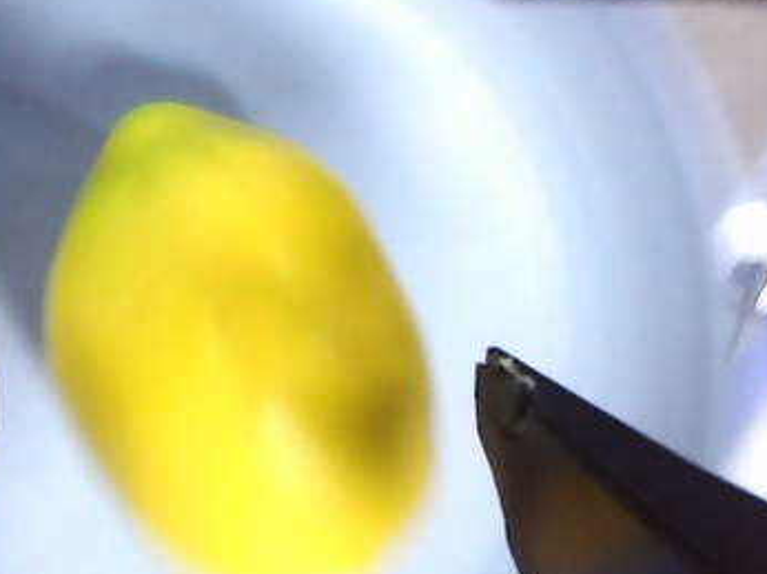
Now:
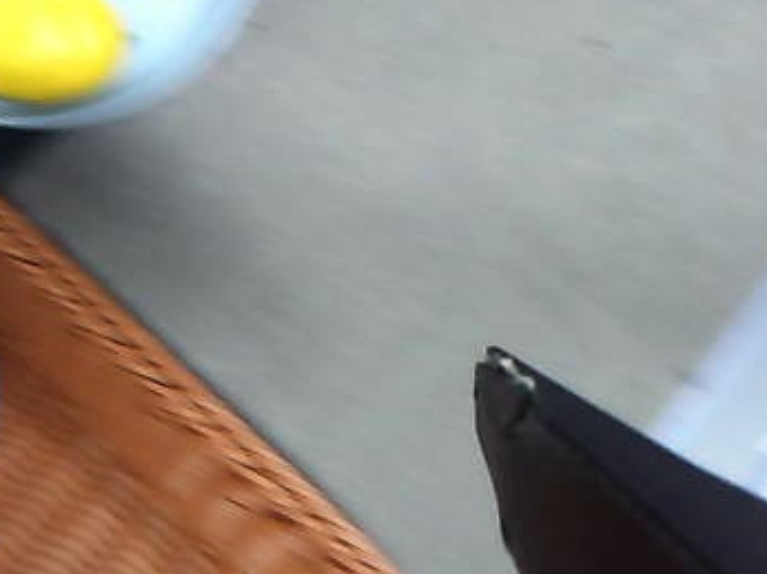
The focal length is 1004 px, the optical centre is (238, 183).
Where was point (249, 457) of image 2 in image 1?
out of view
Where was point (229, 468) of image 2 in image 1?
out of view
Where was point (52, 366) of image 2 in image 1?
out of view
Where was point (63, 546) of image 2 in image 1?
out of view
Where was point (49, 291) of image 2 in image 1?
out of view
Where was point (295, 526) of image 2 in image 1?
out of view
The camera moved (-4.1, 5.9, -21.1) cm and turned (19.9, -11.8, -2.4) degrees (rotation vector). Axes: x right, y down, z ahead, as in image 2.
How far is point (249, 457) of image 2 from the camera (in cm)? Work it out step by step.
In image 1: out of view, so can't triangulate
Depth by eye ≈ 35.9 cm
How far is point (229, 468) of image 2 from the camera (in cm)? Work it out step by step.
In image 1: out of view, so can't triangulate
Depth by eye ≈ 36.0 cm
